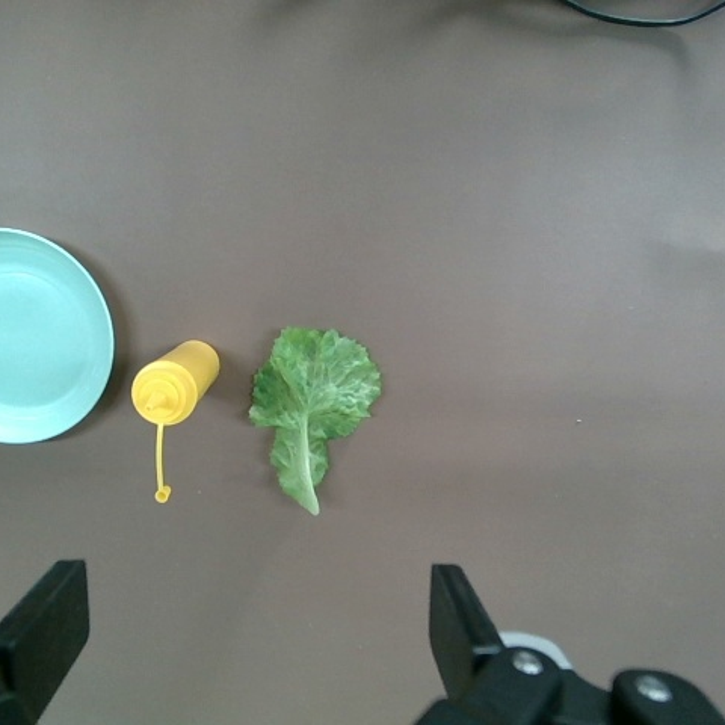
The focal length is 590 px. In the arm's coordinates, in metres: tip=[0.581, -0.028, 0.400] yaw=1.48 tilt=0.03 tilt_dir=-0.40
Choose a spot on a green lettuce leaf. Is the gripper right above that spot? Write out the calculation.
Green lettuce leaf: pixel (317, 385)
Spot straight below the gripper: (290, 370)
Gap right in the picture ≈ 0.025 m
Gap up in the picture ≈ -0.016 m
Picture right, in the arm's axes = (cos(yaw), sin(yaw)) = (cos(1.48), sin(1.48)) = (0.091, 0.996)
Picture up, in the arm's axes = (-sin(yaw), cos(yaw)) = (-0.996, 0.091)
Move = gap right · picture right + gap up · picture up = 0.025 · (0.091, 0.996) + (-0.016) · (-0.996, 0.091) = (0.018, 0.023) m
New position = tip + move = (0.581, -0.028) + (0.018, 0.023) = (0.599, -0.005) m
Distance to move = √(0.018² + 0.023²) = 0.029 m
Lined up (within 0.02 m)? 0.029 ≥ 0.02, so no
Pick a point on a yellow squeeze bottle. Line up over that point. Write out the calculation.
Yellow squeeze bottle: pixel (169, 385)
Spot straight below the gripper: (290, 370)
Gap right in the picture ≈ -0.083 m
Gap up in the picture ≈ 0.008 m, ignoring height (the point only appears below the landing spot because of the viewpoint)
Picture right, in the arm's axes = (cos(yaw), sin(yaw)) = (cos(1.48), sin(1.48)) = (0.091, 0.996)
Picture up, in the arm's axes = (-sin(yaw), cos(yaw)) = (-0.996, 0.091)
Move = gap right · picture right + gap up · picture up = -0.083 · (0.091, 0.996) + 0.008 · (-0.996, 0.091) = (-0.016, -0.082) m
New position = tip + move = (0.581, -0.028) + (-0.016, -0.082) = (0.565, -0.110) m
Distance to move = √((-0.016)² + (-0.082)²) = 0.084 m
Lined up already (within 0.02 m)? 0.084 ≥ 0.02, so no
